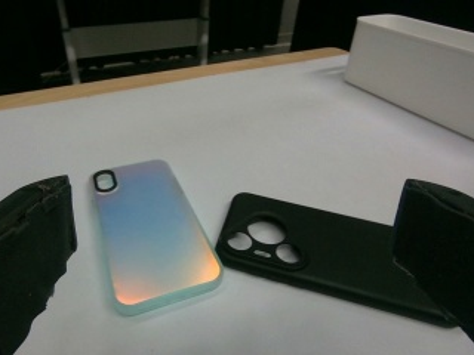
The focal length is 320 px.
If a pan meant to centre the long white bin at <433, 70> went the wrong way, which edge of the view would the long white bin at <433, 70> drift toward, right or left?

right

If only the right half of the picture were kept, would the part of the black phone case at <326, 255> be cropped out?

no

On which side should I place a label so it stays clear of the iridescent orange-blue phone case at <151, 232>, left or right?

right

